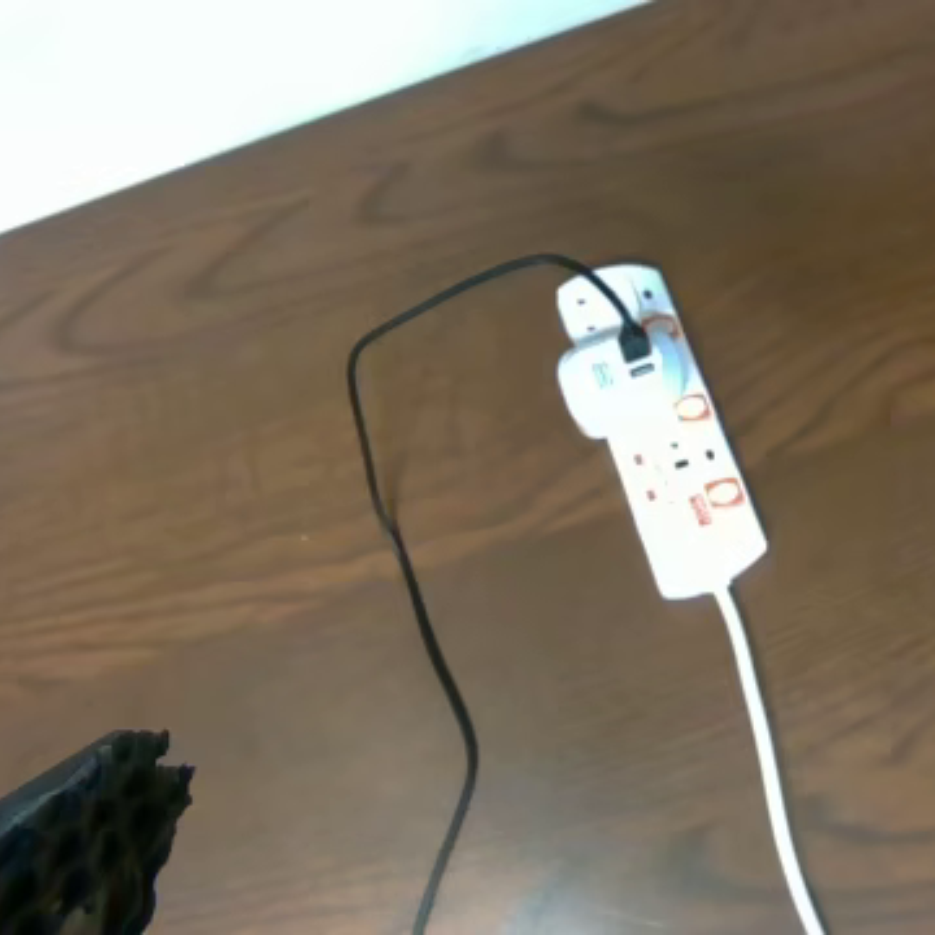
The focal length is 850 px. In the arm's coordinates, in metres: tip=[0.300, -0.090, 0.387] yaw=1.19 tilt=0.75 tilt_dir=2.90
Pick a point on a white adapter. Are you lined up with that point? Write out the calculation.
White adapter: at (642, 401)
Going straight down, the gripper lands at: (650, 745)
Gap right in the picture ≈ 0.003 m
Gap up in the picture ≈ 0.181 m
Picture right, in the arm's axes = (cos(yaw), sin(yaw)) = (cos(1.19), sin(1.19)) = (0.372, 0.928)
Picture up, in the arm's axes = (-sin(yaw), cos(yaw)) = (-0.928, 0.372)
Move = gap right × picture right + gap up × picture up = 0.003 × (0.372, 0.928) + 0.181 × (-0.928, 0.372) = (-0.167, 0.070) m
Target = tip + move = (0.300, -0.090) + (-0.167, 0.070) = (0.133, -0.020) m
Length of the move = √((-0.167)² + 0.070²) = 0.181 m
Lined up (within 0.02 m)? 0.181 ≥ 0.02, so no
